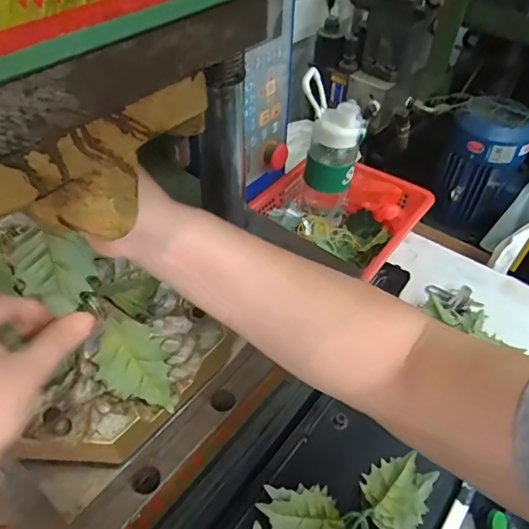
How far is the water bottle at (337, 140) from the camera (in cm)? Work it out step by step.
Edge pixels: (317, 68), (313, 211)
Actual size ≈ 22.0 cm
Size in the image = √((317 - 313)² + (211 - 68)²) = 143 px
Focal length ≈ 470 px
Distance = focal length · actual size / size in the image = 470 · 22.0 / 143 = 72.3 cm
